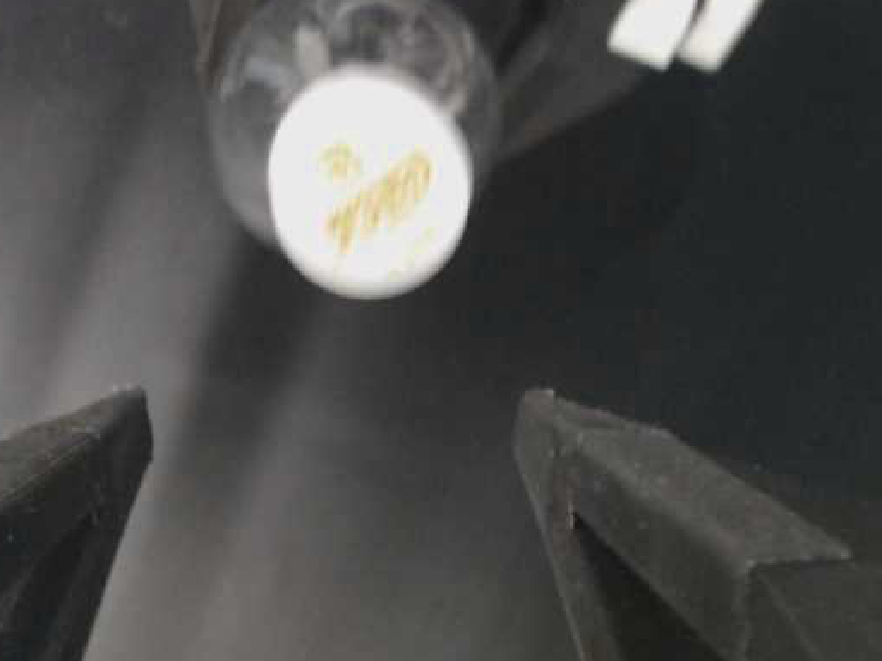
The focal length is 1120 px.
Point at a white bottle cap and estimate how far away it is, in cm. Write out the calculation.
Location: (369, 162)
Edges: (268, 182), (472, 182)
Apparent size = 472 - 268 = 204 px
Actual size ≈ 3.2 cm
Distance from the camera = focal length · actual size / apparent size = 1120 · 3.2 / 204 = 17.6 cm
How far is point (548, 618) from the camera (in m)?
0.42
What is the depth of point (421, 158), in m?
0.17
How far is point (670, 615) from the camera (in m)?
0.12
